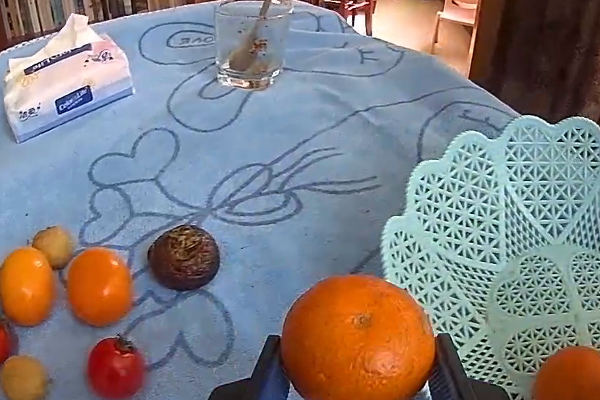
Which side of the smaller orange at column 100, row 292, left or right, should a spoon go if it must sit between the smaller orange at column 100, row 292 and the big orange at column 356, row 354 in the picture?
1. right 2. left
1
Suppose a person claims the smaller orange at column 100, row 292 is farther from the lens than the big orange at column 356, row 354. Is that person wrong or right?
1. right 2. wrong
1
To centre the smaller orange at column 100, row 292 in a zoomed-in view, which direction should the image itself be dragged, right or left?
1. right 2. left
1
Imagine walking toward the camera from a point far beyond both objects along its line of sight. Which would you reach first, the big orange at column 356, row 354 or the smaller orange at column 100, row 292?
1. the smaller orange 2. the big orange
1
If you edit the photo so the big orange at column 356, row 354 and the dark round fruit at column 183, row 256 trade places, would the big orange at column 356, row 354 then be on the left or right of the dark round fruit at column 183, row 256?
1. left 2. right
1
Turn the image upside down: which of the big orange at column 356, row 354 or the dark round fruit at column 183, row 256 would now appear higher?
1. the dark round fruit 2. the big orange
2
